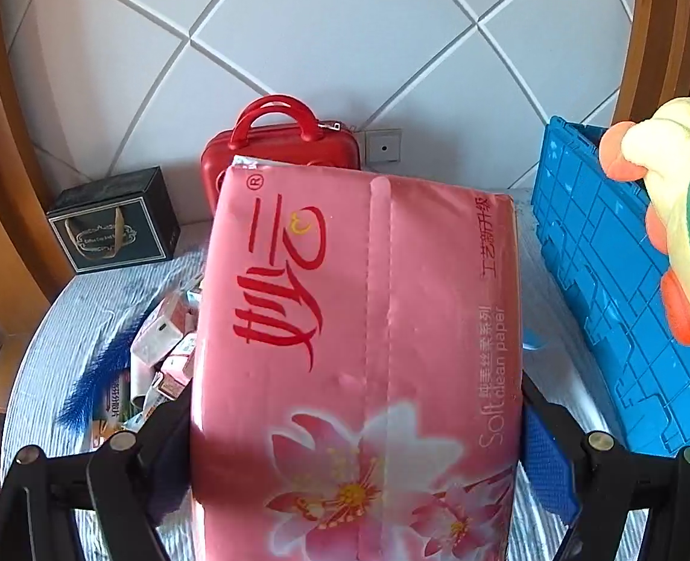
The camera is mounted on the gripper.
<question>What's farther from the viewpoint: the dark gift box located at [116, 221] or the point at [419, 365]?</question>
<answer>The dark gift box located at [116, 221].</answer>
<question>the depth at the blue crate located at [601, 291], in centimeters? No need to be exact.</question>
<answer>45 centimeters.</answer>
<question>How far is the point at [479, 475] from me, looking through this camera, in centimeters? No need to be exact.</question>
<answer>8 centimeters.</answer>
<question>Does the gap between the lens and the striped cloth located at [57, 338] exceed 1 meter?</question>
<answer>No.</answer>
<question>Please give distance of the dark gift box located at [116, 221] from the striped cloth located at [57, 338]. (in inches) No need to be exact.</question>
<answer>11 inches.</answer>
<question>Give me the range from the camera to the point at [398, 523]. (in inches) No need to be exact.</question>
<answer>3 inches.</answer>
